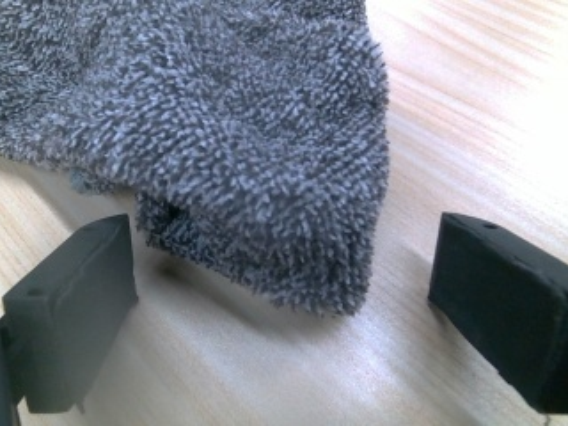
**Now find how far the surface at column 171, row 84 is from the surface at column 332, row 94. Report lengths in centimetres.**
Estimated: 3.8 cm.

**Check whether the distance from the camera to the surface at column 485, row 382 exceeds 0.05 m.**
yes

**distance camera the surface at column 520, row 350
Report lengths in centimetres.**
Close to 7.1 cm.

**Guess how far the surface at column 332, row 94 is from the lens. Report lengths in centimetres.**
I'd say 9.3 cm.

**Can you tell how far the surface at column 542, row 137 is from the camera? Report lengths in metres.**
0.135 m or so.

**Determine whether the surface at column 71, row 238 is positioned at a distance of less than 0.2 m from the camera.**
yes

